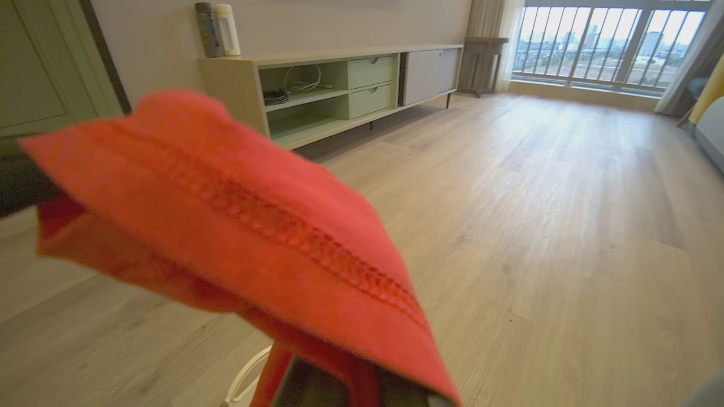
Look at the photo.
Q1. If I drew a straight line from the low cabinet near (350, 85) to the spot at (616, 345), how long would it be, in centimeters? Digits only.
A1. 143.9

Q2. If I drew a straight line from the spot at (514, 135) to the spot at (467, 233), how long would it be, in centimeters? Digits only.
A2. 134.6

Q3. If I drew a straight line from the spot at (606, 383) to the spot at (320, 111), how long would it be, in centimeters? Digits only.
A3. 165.0

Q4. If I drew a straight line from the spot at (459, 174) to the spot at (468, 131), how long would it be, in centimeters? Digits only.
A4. 77.4

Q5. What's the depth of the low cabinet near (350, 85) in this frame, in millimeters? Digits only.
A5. 1491

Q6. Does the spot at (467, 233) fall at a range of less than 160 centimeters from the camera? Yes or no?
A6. yes

